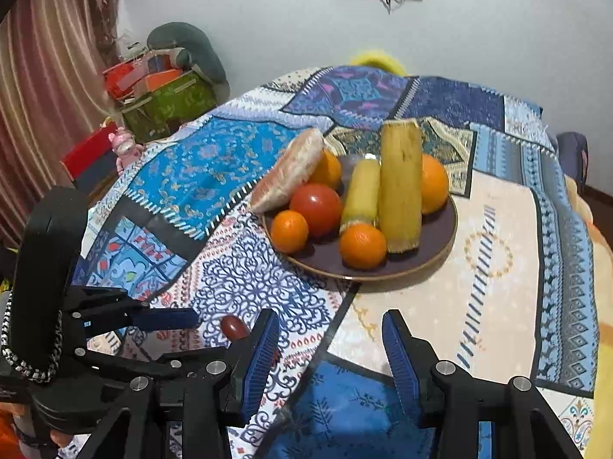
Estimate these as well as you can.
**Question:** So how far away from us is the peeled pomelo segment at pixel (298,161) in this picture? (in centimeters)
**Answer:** 23.0cm

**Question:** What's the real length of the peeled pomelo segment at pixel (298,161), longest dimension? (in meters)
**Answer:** 0.100m

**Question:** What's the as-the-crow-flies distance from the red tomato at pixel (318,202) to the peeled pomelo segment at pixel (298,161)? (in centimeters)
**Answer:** 4.3cm

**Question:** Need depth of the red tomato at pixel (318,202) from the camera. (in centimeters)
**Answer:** 22.7cm

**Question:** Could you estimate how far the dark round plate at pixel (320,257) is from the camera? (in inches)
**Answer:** 9.2in

